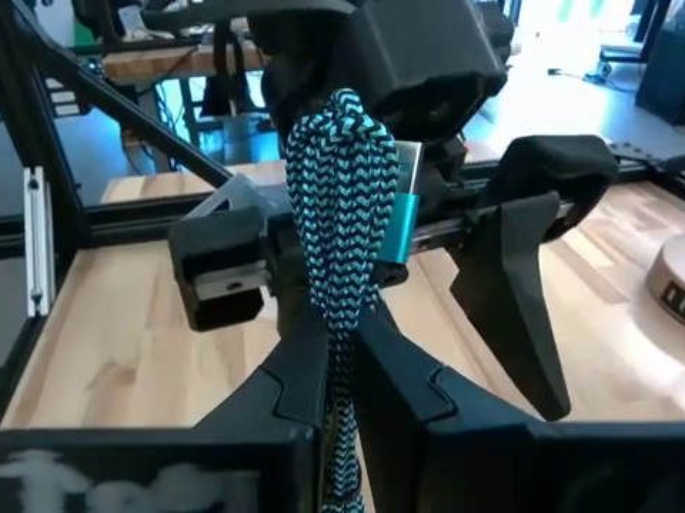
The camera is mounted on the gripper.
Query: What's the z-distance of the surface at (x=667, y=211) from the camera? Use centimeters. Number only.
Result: 57.1
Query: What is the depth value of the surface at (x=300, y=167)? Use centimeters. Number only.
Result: 9.6
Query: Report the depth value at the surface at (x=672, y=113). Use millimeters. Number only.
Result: 3039
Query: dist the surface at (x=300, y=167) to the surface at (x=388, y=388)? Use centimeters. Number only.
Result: 4.7
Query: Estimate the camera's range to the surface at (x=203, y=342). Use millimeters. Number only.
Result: 400
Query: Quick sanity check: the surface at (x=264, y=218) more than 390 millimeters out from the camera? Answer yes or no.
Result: no
